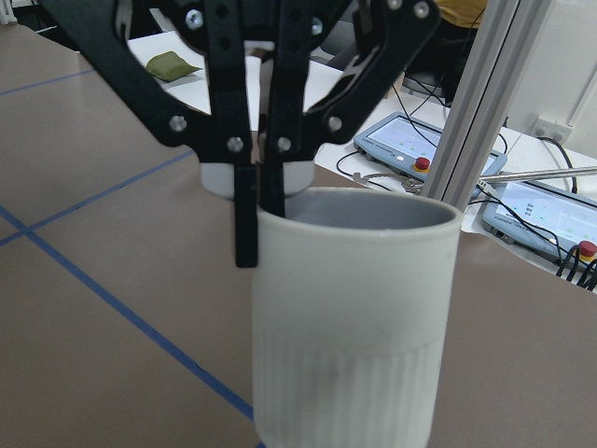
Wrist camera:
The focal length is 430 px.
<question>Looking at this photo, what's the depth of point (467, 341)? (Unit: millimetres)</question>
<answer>Roughly 480 millimetres</answer>
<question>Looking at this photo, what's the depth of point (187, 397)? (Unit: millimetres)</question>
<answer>Roughly 397 millimetres</answer>
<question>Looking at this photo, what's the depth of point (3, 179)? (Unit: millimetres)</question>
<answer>Roughly 617 millimetres</answer>
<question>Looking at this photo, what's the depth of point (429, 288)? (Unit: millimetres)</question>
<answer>Roughly 156 millimetres</answer>
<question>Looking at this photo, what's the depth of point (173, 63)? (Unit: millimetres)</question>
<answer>Roughly 1196 millimetres</answer>
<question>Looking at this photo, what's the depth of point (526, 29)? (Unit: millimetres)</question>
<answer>Roughly 453 millimetres</answer>
